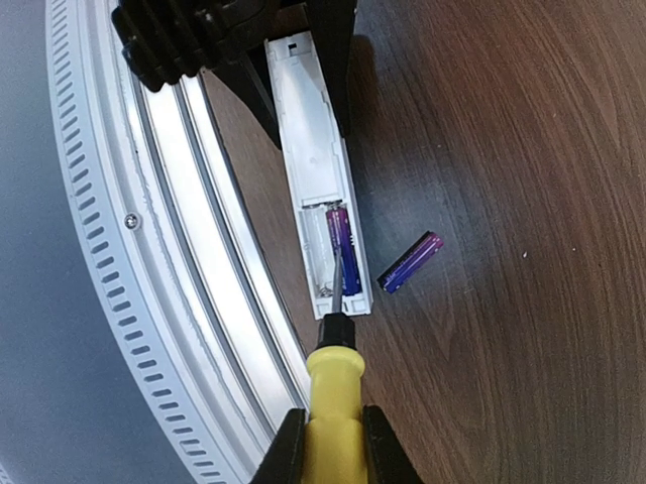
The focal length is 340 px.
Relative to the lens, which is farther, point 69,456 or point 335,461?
point 69,456

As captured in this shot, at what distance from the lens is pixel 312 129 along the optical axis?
6.17 inches

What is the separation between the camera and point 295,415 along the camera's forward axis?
0.079 m

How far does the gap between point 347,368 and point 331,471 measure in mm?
37

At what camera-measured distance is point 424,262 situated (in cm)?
19.7

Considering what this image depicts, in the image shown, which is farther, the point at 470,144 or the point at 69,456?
the point at 69,456

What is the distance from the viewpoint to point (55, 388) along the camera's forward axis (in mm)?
212

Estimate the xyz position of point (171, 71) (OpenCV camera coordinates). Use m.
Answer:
(-0.033, -0.035, 0.060)

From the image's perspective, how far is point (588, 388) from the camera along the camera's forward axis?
0.200 meters

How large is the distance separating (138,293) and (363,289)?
0.148 meters

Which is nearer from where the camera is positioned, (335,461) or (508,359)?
(335,461)

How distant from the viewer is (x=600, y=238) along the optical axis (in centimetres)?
19.2

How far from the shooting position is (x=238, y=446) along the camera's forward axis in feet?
0.680

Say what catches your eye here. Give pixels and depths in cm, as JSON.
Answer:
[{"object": "screwdriver", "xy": [336, 375], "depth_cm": 9.3}]

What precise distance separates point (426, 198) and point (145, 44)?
0.559 feet

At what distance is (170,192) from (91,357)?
0.475ft

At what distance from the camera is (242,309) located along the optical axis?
20.3 cm

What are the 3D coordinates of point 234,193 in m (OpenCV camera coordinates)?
(-0.056, -0.028, 0.199)
